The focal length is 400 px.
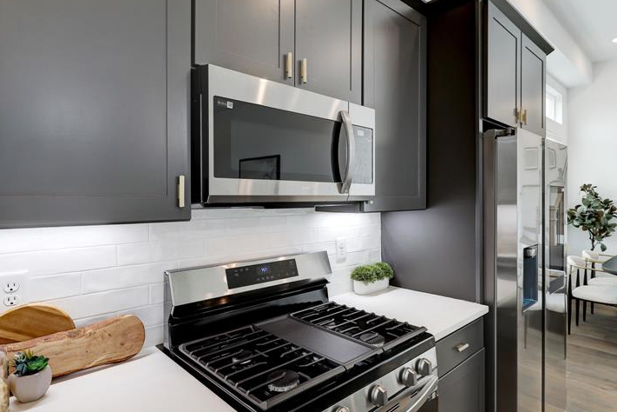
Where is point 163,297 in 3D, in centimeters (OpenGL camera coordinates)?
(-52, -33, -145)

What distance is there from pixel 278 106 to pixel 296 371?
33.0 inches

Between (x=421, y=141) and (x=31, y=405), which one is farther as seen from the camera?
(x=421, y=141)

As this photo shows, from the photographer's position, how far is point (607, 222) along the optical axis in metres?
4.63

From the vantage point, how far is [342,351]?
133cm

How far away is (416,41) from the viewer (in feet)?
6.64

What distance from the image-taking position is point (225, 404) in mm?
1048

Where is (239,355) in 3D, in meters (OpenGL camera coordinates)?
(-0.22, -0.48, -1.31)

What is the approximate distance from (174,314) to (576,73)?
16.9ft

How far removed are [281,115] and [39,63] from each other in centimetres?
67

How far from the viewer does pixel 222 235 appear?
5.35ft

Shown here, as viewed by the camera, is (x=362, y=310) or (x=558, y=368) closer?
(x=362, y=310)

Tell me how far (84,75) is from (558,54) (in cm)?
446

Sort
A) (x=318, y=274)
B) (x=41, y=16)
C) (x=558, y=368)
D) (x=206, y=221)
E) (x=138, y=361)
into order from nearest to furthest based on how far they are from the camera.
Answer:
(x=41, y=16), (x=138, y=361), (x=206, y=221), (x=318, y=274), (x=558, y=368)

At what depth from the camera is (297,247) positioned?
1895mm

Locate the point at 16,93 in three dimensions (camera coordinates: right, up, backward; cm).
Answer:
(-64, 25, -91)

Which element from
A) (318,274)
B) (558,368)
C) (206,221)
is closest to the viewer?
(206,221)

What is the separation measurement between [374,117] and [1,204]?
132 centimetres

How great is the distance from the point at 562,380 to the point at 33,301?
2.71m

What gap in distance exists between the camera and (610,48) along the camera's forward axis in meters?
4.42

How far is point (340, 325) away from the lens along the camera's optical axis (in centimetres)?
158

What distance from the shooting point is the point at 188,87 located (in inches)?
46.5

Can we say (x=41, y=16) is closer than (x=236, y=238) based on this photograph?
Yes
